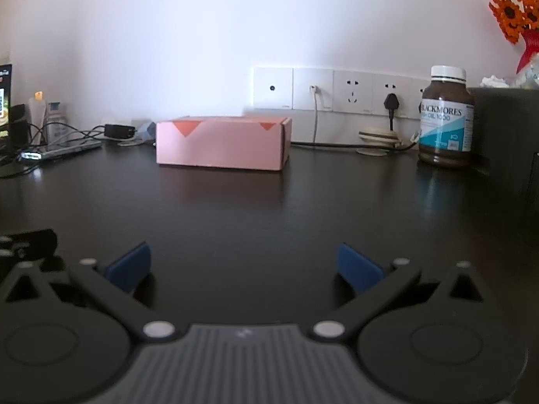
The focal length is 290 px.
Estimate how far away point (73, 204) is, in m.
0.236
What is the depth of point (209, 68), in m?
0.604
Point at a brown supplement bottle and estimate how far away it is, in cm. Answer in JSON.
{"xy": [446, 117], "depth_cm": 35.8}
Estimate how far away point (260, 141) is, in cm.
34.7
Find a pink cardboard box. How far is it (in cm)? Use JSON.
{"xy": [219, 142], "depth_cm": 35.7}
